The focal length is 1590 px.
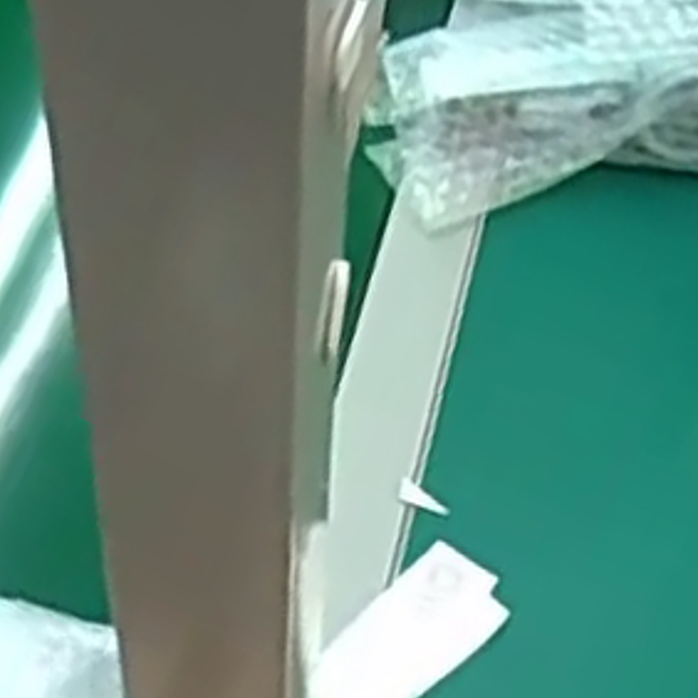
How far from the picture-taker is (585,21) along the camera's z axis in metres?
0.712

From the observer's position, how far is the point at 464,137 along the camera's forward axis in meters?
0.721

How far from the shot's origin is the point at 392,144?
0.726m

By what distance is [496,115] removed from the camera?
2.373 feet

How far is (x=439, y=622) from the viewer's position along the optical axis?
595 millimetres

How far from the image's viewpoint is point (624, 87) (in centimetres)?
71.9

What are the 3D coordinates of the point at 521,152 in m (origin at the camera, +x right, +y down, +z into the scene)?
(0.079, -0.091, 0.725)

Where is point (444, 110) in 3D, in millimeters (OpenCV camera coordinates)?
(44, -110, 723)

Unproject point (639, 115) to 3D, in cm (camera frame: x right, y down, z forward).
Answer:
(13.2, -10.6, 71.1)

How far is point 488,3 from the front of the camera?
75.6 cm

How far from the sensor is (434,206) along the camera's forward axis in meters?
0.712

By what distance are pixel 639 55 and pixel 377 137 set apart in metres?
0.130

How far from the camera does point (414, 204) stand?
0.714m
